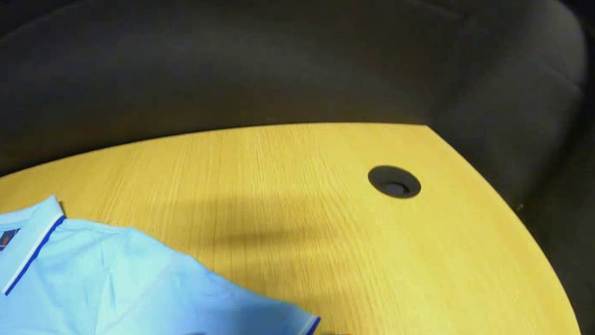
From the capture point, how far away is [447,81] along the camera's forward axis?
33.6 centimetres

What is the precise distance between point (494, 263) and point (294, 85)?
29.4 centimetres

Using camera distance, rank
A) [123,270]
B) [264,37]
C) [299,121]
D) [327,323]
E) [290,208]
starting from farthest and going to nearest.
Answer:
[299,121], [264,37], [290,208], [123,270], [327,323]

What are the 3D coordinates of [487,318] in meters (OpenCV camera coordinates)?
(0.143, 0.108, 0.132)

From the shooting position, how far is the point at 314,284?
160mm

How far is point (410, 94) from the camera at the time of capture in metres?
0.352

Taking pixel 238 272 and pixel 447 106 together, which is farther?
pixel 447 106

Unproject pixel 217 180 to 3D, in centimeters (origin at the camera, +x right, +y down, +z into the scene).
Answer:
(-7.8, 1.3, 25.9)

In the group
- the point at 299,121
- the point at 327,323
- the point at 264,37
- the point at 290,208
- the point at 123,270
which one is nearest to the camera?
the point at 327,323

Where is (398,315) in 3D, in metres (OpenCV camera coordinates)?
(0.067, 0.100, 0.139)

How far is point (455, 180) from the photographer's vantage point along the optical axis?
0.288m

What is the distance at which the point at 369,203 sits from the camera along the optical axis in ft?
0.782

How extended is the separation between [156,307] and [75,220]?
5.78 inches

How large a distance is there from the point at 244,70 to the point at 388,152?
20.0 centimetres

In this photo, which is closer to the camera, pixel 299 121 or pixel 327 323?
pixel 327 323

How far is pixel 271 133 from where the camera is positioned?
1.165ft

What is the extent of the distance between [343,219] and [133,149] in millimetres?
288

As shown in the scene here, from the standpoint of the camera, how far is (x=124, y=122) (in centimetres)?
29.4

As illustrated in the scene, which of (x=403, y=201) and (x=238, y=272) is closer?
(x=238, y=272)

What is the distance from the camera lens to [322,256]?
181 mm

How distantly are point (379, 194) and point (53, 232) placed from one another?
1.049 ft

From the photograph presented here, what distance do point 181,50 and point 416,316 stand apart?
1.095 ft

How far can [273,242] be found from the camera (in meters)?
0.191
